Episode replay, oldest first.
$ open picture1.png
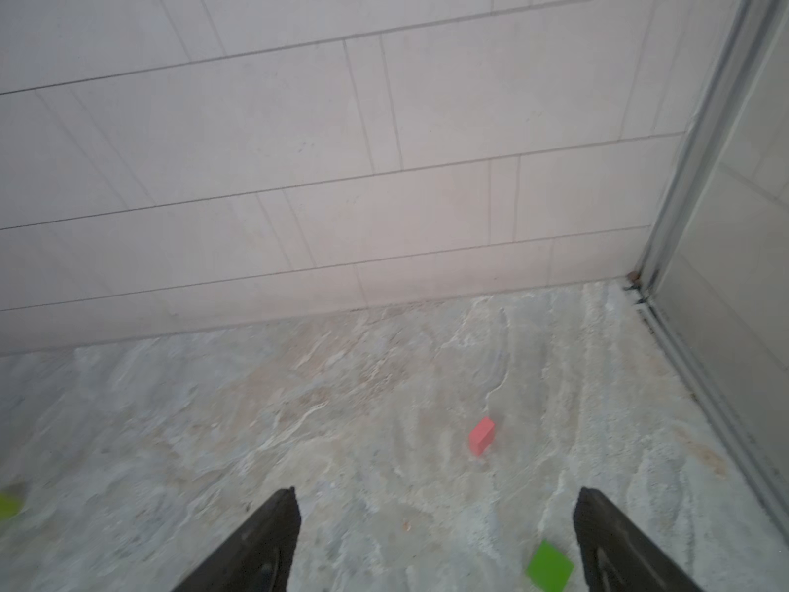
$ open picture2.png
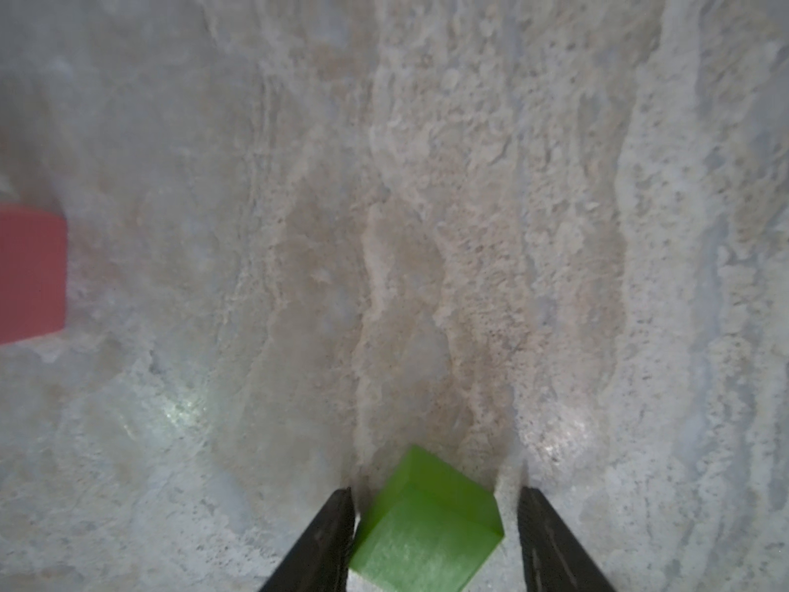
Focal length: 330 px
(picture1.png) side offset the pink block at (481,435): Right by 0.054 m.
